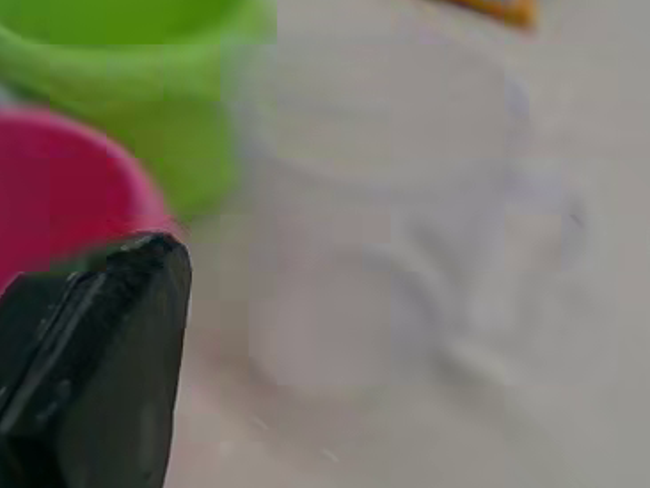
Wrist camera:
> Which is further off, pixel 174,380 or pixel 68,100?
pixel 68,100
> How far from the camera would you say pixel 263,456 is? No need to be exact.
about 22 cm
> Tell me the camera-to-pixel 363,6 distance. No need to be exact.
about 45 cm
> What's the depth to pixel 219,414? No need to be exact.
about 23 cm
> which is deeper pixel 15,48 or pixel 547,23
pixel 547,23
